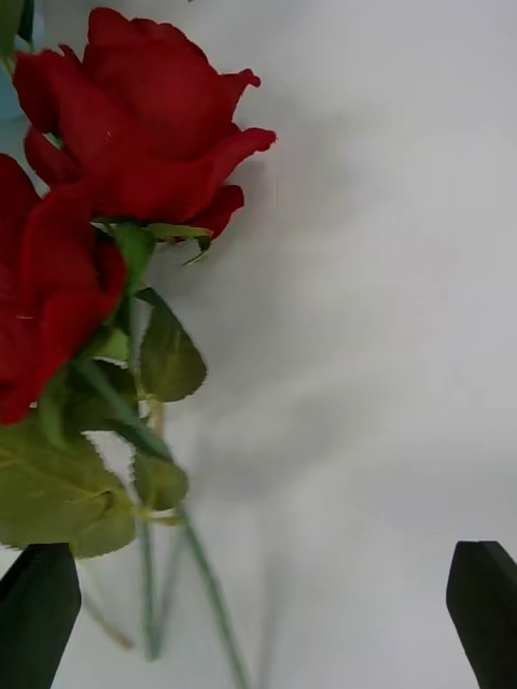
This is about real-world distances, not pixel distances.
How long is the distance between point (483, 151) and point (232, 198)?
0.324 feet

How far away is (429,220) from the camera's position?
0.555 ft

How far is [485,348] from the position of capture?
6.83 inches

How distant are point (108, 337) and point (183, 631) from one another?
0.20 m

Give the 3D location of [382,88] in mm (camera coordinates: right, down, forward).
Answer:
(51, -101, 164)

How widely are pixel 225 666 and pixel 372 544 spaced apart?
122mm

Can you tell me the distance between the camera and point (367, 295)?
0.594ft

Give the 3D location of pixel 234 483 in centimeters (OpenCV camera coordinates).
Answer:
(-1.0, 7.0, 21.5)

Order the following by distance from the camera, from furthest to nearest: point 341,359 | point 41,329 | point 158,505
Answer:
point 341,359 → point 158,505 → point 41,329

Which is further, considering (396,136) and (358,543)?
(358,543)

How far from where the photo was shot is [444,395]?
7.14 inches

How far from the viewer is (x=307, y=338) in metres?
0.19

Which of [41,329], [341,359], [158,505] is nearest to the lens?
[41,329]

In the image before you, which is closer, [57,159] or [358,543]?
[57,159]

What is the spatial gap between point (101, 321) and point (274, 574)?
164 millimetres

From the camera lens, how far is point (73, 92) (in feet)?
0.40

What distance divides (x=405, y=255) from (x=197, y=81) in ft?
0.34

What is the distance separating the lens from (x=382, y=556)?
0.20 metres

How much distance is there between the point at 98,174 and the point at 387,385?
14.0cm

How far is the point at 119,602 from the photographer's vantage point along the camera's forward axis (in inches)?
9.92

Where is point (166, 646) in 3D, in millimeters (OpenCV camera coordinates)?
(-52, 179, 250)

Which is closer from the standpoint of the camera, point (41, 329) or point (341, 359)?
point (41, 329)

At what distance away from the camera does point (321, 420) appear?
19.7 centimetres
